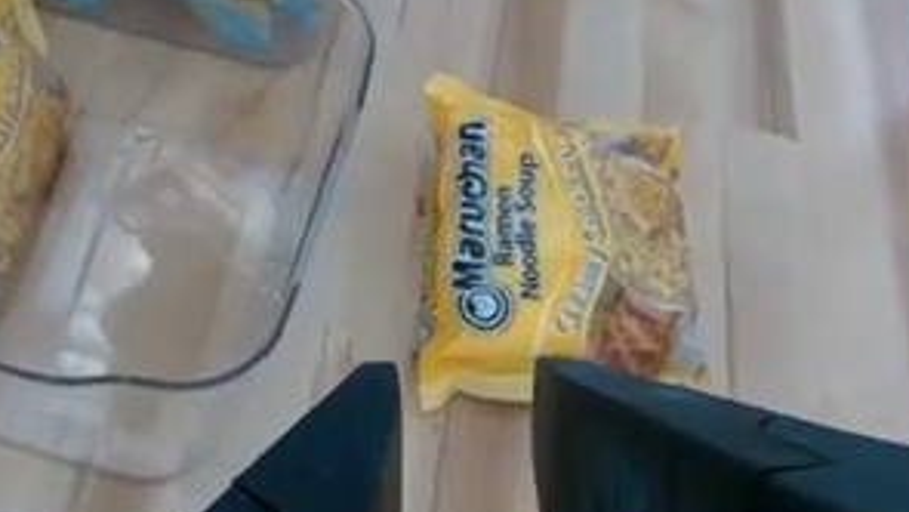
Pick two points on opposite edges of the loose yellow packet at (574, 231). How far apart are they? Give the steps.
True size ≈ 11.1 cm
Edges: (427, 244), (685, 222)
Size in the image = √((685 − 427)² + (244 − 222)²) = 259 px
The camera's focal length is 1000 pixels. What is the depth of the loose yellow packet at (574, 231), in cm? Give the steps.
Depth = focal length × true size / size in the image = 1000 × 11.1 / 259 = 42.9 cm
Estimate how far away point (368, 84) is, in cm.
48.2
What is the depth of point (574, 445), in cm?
9.5
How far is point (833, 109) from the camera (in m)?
0.550
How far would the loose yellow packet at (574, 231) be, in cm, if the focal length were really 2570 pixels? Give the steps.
Depth = focal length × true size / size in the image = 2570 × 11.1 / 259 = 110.1 cm
